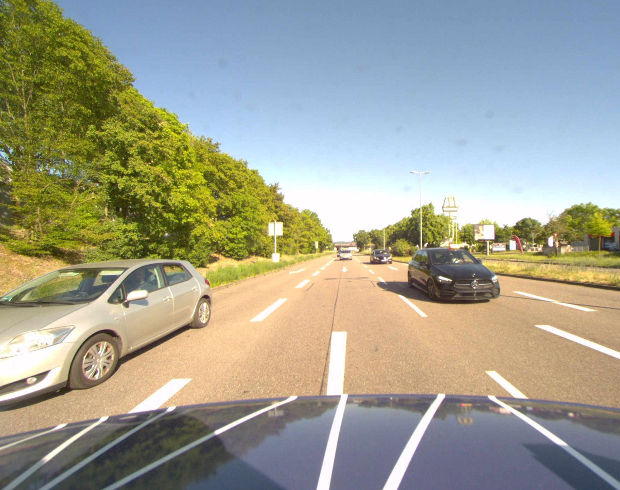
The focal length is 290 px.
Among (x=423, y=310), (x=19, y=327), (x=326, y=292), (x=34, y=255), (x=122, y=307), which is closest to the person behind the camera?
(x=19, y=327)

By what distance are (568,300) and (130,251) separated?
17.5 m

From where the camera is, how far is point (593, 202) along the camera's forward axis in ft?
189

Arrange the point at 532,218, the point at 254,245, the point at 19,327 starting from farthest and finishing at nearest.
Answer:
the point at 532,218 → the point at 254,245 → the point at 19,327

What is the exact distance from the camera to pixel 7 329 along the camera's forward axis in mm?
3652

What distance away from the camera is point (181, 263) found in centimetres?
1904

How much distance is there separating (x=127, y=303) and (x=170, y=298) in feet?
3.67

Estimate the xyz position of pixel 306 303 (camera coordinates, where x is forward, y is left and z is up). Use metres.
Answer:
(9.23, 0.04, -1.86)

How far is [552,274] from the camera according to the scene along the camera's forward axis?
37.3 feet

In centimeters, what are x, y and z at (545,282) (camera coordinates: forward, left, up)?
(1073, -978, -154)

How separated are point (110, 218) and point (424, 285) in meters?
14.5

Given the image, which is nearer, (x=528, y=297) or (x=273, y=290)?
(x=528, y=297)

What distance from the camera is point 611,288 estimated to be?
8241mm

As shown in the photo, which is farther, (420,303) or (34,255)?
(34,255)

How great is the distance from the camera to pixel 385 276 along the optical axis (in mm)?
16585

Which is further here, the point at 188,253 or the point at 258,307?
the point at 188,253

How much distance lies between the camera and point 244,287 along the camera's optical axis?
47.6 ft

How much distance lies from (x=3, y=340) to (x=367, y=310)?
636 cm

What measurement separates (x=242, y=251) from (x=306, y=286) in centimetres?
1719

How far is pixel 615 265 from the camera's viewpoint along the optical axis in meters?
20.6

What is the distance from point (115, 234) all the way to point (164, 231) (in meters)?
2.68

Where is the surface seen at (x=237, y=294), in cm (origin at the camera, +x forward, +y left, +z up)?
(1224, 289, -203)

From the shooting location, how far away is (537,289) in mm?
9448
